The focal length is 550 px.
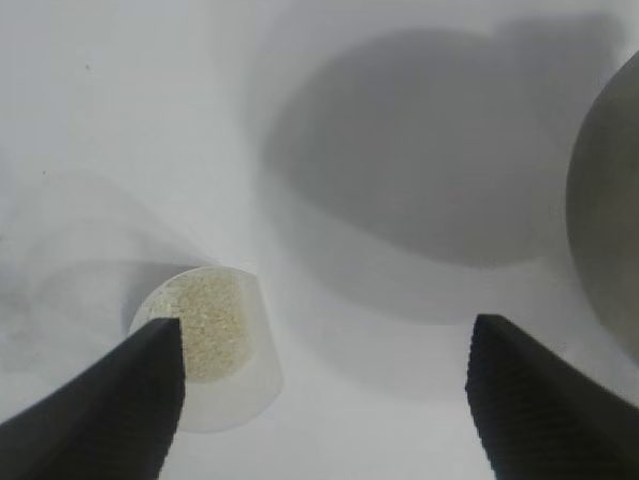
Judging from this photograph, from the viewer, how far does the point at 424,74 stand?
362 mm

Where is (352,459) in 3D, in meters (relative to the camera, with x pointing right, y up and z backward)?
(0.021, -0.135, -0.347)

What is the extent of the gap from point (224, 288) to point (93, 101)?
12.8 cm

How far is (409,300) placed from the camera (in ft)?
1.169

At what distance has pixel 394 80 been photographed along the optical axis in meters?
0.358

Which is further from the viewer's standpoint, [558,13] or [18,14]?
[558,13]

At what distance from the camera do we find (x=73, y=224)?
309 millimetres

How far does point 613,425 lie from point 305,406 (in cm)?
27.8

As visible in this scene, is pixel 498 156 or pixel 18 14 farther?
pixel 498 156

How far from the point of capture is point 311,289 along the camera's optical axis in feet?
1.122

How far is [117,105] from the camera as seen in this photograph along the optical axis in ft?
1.036

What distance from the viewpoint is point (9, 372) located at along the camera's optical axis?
0.301 m

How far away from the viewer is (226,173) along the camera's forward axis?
0.331 meters

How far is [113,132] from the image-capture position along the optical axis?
1.034 feet

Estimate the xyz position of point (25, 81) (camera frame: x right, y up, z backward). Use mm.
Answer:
(-159, 86, -304)

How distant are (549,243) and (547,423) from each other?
0.317 metres

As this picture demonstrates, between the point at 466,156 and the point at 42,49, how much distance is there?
26.1 cm

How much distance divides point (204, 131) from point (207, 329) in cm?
11.5

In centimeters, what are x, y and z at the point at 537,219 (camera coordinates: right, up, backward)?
(14.9, 1.4, -37.7)

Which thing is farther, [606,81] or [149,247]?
[606,81]

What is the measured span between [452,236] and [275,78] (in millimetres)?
152
